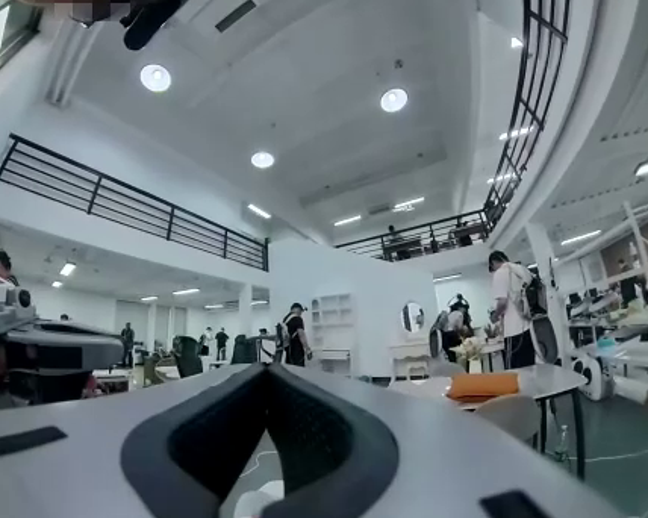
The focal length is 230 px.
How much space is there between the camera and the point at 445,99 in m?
4.644

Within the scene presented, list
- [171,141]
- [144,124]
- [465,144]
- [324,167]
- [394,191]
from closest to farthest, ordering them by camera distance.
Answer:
[144,124] → [171,141] → [465,144] → [324,167] → [394,191]

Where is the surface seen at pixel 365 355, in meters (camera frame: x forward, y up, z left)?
(4.527, -1.924, -0.880)

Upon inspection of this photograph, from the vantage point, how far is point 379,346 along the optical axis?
4508 millimetres

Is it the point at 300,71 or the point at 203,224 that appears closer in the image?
the point at 300,71

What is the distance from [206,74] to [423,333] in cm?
659.0

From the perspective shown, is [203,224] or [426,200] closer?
[203,224]

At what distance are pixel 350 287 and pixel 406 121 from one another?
14.513 feet

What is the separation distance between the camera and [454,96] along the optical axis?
4.240m

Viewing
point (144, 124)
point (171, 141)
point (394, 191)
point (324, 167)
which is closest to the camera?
point (144, 124)

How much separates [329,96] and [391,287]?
14.153ft

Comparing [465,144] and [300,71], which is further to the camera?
[465,144]

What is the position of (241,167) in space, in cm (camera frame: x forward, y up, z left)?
(584.8, 260.2, 224.7)

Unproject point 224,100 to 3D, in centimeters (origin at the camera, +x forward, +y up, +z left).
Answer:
(396.9, 342.8, 197.8)

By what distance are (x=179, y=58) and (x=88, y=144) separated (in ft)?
7.758

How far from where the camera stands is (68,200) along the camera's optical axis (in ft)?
6.900

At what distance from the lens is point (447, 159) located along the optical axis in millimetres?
6880

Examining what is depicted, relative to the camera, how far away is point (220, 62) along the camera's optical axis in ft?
10.491

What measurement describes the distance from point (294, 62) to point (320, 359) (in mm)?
5904

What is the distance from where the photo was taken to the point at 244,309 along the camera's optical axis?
5.203 m

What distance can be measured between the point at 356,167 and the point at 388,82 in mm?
2837

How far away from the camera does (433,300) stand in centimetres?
448.4

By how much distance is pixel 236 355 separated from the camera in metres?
3.297
